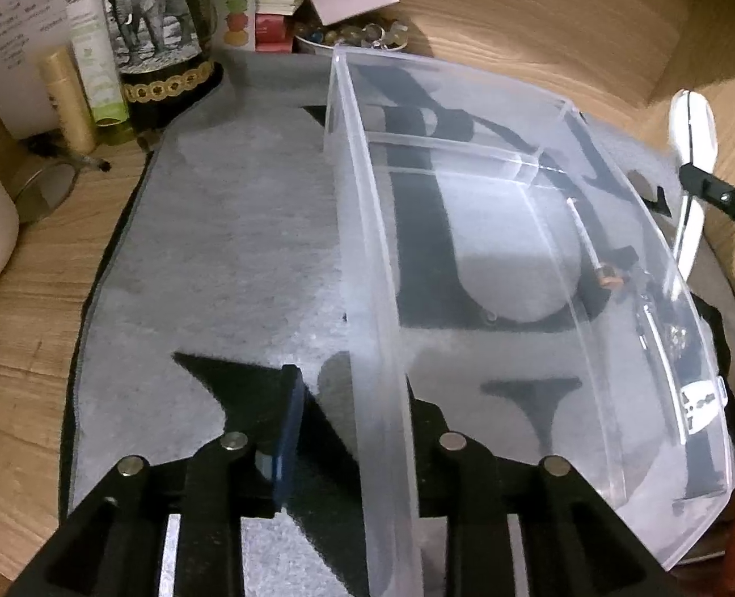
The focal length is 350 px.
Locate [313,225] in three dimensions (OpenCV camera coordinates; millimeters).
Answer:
(-29, -40, 184)

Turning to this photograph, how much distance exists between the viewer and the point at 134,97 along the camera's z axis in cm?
15.9

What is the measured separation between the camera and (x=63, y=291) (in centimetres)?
14.8

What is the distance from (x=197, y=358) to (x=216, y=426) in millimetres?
32

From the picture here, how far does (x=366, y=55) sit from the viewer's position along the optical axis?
15.2cm

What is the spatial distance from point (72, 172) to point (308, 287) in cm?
22.9

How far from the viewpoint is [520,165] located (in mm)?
227

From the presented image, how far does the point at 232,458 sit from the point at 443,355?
114 mm

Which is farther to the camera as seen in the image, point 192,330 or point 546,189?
point 546,189

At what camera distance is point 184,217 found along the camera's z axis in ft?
0.57

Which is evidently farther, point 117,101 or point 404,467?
point 117,101

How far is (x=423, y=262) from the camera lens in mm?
184

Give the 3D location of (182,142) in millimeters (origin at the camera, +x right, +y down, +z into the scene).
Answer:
(-118, -101, 185)

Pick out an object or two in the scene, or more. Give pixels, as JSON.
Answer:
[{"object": "clear plastic box", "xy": [515, 272]}]

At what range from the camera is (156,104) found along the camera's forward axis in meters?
0.17

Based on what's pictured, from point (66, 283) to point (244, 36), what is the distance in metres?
0.22

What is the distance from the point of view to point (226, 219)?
0.18 metres

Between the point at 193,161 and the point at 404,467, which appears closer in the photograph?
the point at 404,467
